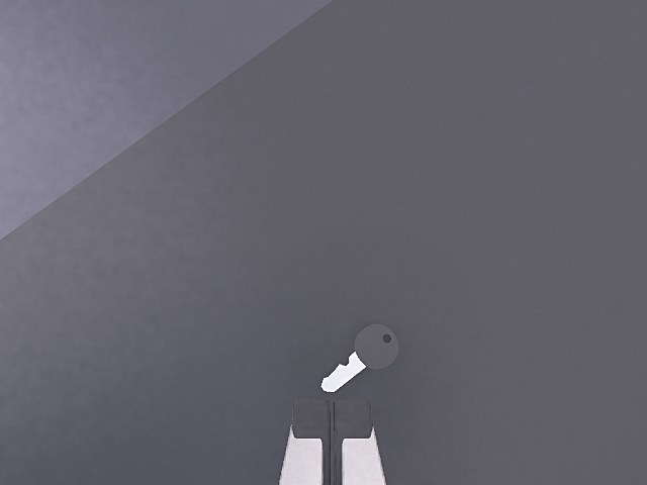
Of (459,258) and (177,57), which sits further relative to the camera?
(177,57)

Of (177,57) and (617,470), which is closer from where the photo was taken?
(617,470)

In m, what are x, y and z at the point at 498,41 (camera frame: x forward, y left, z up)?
(0.242, -0.090, 0.103)

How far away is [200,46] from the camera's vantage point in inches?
10.08

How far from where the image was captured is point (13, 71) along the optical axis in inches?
10.36

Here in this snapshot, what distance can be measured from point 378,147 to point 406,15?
7.5cm

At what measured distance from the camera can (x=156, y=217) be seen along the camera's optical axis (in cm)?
24.1

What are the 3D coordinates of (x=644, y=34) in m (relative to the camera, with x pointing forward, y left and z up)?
(0.236, -0.161, 0.104)

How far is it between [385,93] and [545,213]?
0.325ft

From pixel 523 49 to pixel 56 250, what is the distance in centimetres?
26.1

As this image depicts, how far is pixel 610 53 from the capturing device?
0.24 m

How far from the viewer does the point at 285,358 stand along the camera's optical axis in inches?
8.79

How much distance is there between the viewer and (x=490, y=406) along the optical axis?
212mm

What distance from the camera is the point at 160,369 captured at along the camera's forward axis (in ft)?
0.75

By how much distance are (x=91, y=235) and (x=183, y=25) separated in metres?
0.12

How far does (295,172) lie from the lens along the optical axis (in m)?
0.24
